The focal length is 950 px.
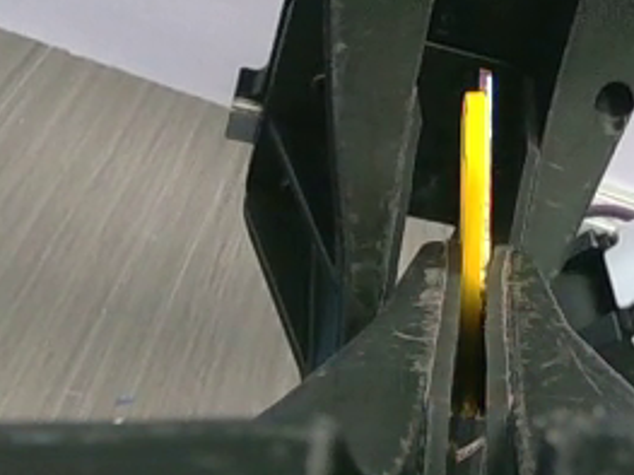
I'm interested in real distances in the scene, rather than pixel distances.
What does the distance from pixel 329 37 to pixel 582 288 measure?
262 mm

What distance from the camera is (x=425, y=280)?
4.92 inches

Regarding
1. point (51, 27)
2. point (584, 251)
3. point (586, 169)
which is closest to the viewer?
point (586, 169)

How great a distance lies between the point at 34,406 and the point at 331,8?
0.346 m

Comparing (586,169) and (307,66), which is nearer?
(586,169)

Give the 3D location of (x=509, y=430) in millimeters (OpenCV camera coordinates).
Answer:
(16, 15, 76)

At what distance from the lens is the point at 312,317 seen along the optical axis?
0.197 m

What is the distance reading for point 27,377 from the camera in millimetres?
476

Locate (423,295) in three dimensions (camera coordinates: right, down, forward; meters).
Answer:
(0.013, 0.007, 0.119)

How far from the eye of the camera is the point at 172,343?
512mm

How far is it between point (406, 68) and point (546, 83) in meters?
0.027

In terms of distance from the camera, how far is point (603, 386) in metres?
0.088

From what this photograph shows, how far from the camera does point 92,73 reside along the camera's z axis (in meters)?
0.655

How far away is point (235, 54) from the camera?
71.7 centimetres

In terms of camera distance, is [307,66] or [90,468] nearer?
[90,468]

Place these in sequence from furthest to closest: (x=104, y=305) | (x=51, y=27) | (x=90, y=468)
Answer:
(x=51, y=27), (x=104, y=305), (x=90, y=468)

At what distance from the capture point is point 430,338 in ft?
0.340

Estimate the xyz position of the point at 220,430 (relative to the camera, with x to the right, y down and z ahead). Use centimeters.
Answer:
(-0.3, 0.7, 3.6)

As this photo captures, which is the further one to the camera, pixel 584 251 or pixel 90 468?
pixel 584 251

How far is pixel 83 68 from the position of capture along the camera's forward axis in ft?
2.154

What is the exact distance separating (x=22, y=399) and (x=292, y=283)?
300mm

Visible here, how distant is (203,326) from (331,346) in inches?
13.71

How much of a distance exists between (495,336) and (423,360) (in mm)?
12
